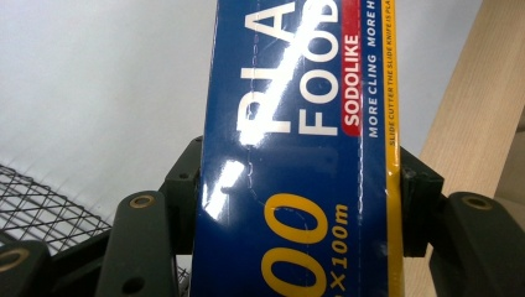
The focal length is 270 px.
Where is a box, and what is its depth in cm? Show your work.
Position in the image: (297, 236)
Edge pixels: (203, 148), (398, 148)
Span in pixels = 398 − 203 = 195 px
True span ≈ 5.5 cm
Distance = focal length × true span / span in pixels = 270 × 5.5 / 195 = 7.6 cm
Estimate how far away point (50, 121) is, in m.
0.191
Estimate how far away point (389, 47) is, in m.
0.080
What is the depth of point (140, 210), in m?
0.068
